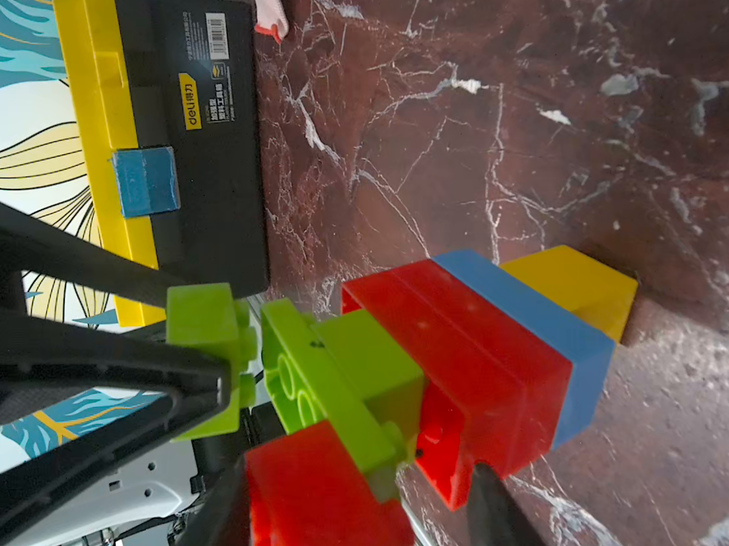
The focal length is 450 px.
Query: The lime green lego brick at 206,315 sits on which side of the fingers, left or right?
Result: From what I can see, left.
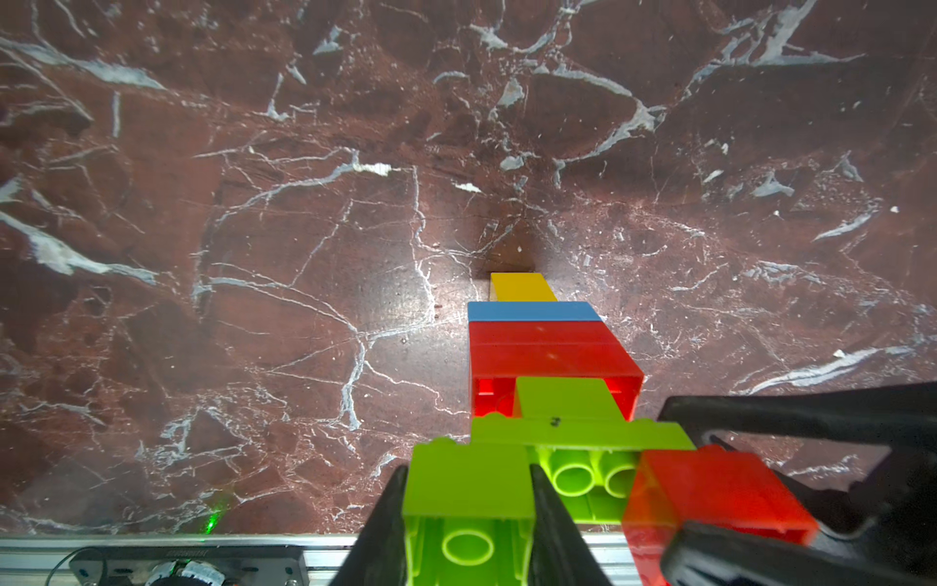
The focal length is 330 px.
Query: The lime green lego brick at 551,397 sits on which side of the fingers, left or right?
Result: From what I can see, right.
